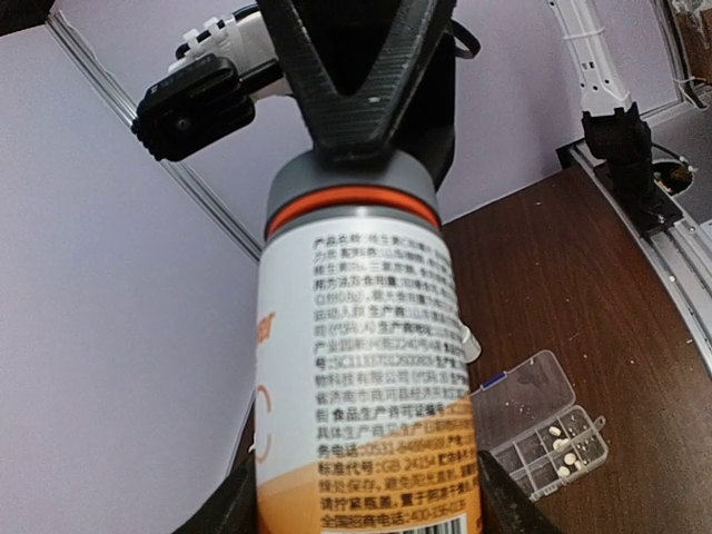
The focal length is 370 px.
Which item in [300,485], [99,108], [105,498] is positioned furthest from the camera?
[99,108]

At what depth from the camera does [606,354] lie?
0.341 metres

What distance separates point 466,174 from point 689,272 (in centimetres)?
46.9

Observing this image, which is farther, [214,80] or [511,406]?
[511,406]

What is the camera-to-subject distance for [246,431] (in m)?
0.640

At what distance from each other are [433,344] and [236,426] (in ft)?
2.303

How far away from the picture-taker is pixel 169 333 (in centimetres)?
63.1

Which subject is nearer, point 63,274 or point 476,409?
point 476,409

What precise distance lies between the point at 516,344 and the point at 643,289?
172mm

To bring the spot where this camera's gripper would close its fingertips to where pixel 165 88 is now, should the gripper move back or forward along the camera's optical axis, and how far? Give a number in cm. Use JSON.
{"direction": "forward", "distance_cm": 3.9}

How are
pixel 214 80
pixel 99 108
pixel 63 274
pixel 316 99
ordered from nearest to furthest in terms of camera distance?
pixel 316 99
pixel 214 80
pixel 63 274
pixel 99 108

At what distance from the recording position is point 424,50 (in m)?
0.083

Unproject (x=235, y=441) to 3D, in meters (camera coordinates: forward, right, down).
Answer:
(0.645, -0.251, 0.313)

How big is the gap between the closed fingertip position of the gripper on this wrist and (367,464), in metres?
0.038

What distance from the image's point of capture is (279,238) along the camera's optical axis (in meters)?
0.086

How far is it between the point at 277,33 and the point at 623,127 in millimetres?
453

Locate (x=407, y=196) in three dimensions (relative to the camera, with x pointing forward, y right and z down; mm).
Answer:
(89, 10, -20)

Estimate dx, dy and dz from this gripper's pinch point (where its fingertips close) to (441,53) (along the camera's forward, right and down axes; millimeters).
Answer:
(35, 29, -142)

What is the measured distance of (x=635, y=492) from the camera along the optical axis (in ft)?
0.756

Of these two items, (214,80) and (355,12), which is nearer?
(355,12)

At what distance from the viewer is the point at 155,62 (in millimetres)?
623

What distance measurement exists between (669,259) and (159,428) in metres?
0.791

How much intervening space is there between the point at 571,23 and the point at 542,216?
31.0 cm

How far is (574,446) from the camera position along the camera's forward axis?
29.5cm

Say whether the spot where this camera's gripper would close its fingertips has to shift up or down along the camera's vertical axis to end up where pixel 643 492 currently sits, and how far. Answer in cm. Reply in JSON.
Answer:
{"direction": "down", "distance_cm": 13.1}

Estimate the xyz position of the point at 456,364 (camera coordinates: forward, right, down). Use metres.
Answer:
(0.077, 0.019, 0.018)

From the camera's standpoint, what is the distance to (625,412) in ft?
0.942
